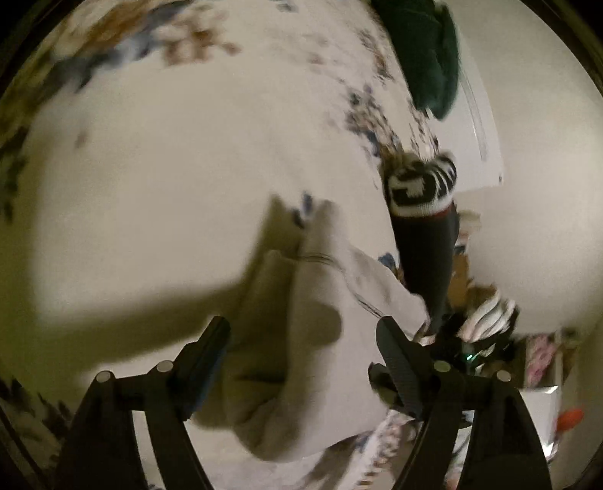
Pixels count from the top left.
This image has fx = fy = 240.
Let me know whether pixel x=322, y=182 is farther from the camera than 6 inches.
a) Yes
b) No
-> a
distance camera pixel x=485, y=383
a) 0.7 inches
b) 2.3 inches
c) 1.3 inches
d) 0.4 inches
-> b
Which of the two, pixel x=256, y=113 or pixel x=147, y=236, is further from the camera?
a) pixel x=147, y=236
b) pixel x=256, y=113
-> b
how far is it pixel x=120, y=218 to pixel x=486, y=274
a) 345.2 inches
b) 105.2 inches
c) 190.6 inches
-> b
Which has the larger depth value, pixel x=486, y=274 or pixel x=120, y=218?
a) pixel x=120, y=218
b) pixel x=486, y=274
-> b
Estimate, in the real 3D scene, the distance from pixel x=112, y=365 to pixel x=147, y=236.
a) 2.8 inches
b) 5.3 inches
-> a
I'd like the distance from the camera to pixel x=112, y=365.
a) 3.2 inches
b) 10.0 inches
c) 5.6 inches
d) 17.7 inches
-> a
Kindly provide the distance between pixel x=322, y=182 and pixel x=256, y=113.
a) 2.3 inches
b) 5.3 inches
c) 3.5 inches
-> c
